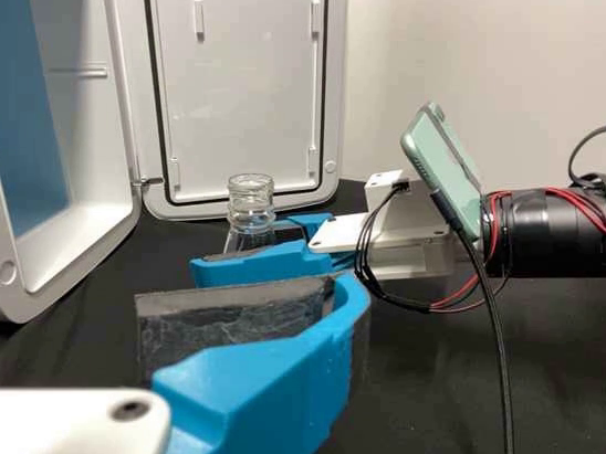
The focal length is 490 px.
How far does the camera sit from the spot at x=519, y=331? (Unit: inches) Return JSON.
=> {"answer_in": 17.0}
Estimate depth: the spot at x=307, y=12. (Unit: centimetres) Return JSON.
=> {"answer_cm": 60.7}
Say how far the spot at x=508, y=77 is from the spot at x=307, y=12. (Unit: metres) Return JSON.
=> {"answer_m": 0.289}
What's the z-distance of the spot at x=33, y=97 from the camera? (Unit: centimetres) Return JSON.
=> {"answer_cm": 52.9}
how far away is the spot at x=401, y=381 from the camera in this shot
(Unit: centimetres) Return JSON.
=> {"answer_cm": 36.8}
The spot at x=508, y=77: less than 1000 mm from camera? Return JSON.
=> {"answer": true}
